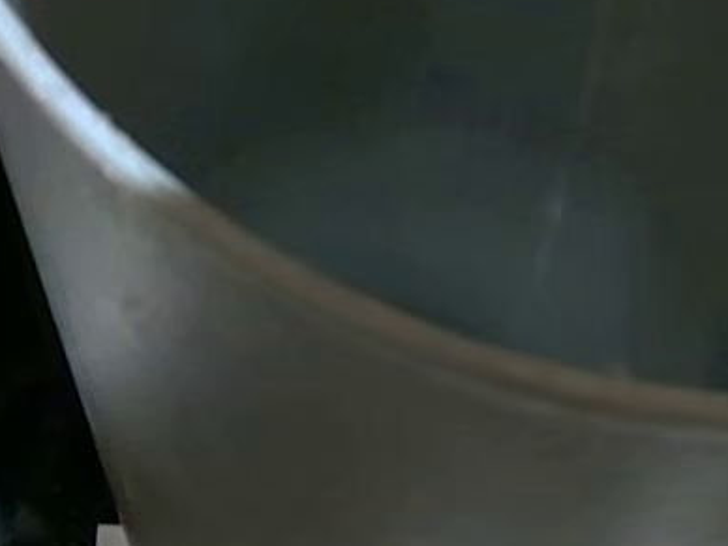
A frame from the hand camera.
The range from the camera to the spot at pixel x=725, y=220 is one hundred nineteen millimetres.
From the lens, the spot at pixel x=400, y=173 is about one hundred thirty-eight millimetres away.
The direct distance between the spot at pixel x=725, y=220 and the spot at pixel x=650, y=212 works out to ten millimetres.
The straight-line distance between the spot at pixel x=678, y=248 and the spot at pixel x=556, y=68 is twenty-two millimetres.
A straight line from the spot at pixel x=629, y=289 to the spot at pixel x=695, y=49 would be twenty-six millimetres long.
